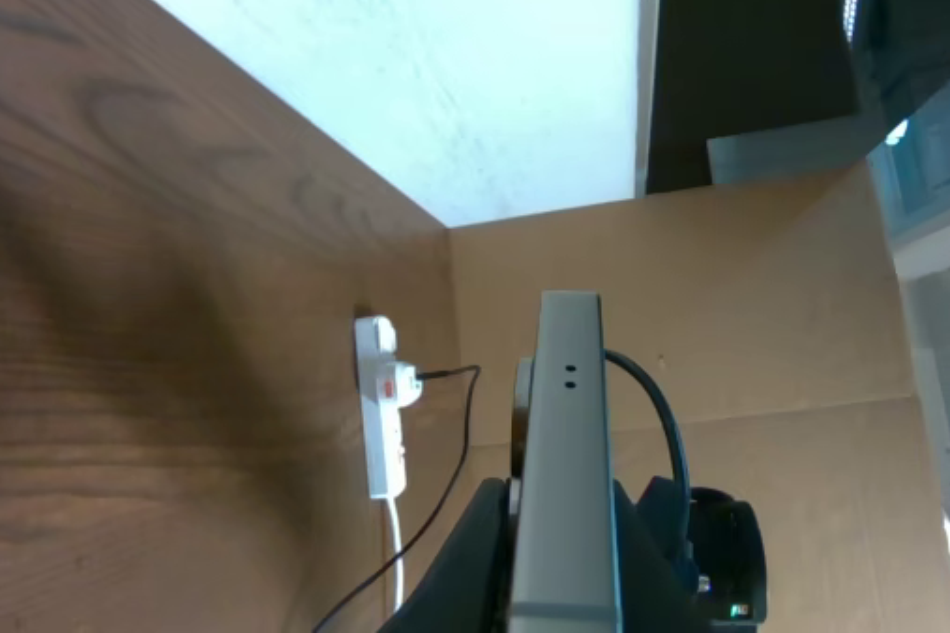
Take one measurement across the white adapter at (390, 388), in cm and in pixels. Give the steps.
Real span ≈ 20.5 cm
Endpoints: (384, 317), (400, 492)
Apparent span = sqrt((400 - 384)^2 + (492 - 317)^2) = 176 px
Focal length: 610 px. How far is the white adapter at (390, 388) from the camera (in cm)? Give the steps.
Depth = focal length * real span / apparent span = 610 * 20.5 / 176 = 71.1 cm
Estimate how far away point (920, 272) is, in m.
3.022
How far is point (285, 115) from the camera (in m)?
0.612
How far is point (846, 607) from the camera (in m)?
0.962
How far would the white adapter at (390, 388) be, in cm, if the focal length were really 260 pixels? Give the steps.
Depth = focal length * real span / apparent span = 260 * 20.5 / 176 = 30.3 cm
